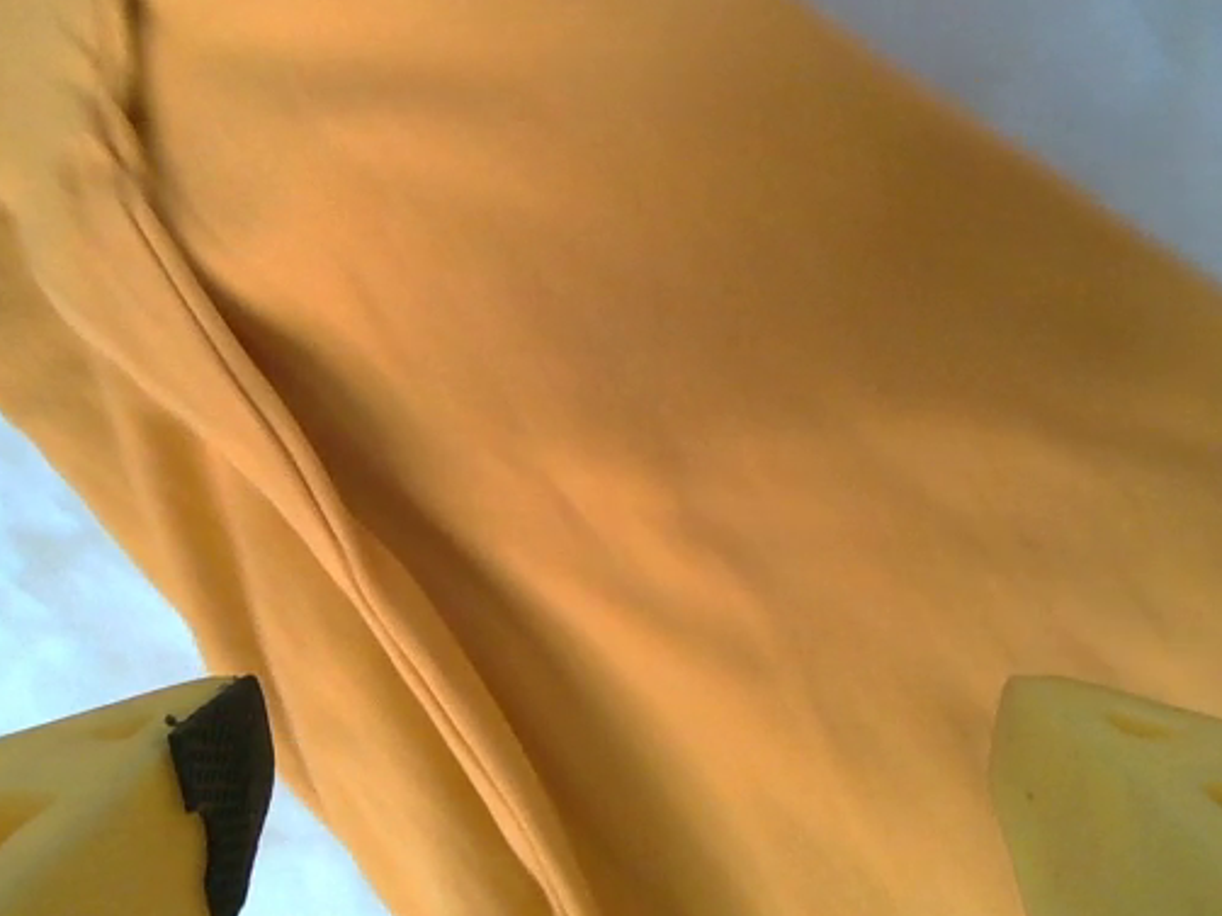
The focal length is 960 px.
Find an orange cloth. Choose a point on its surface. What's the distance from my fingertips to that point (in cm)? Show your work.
Where the fingertips would meet: pixel (631, 726), depth ~ 9.3 cm
Orange cloth: pixel (579, 380), depth ~ 18.0 cm
Ahead = object depth - fingertip depth = 18.0 - 9.3 = 8.7 cm
Right of the fingertips ~ -0.9 cm
Down from the fingertips ~ -3.2 cm
Total distance = sqrt(ahead**2 + right**2 + down**2) = sqrt(8.7**2 + (-0.9)**2 + (-3.2)**2) = 9.3 cm
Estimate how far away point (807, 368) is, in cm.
16.4
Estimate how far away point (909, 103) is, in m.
0.161
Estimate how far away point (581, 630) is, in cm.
17.5
